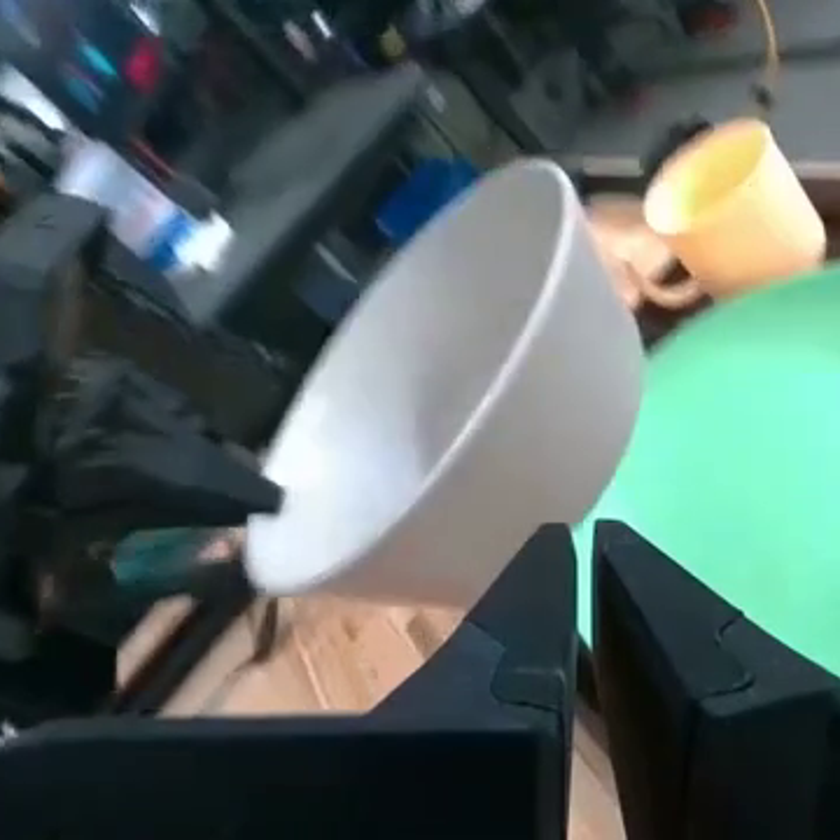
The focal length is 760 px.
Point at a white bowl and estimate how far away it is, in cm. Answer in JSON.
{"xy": [393, 430], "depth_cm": 32.0}
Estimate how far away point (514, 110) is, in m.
3.333
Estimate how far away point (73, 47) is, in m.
1.148
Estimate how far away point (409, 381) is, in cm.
32.2
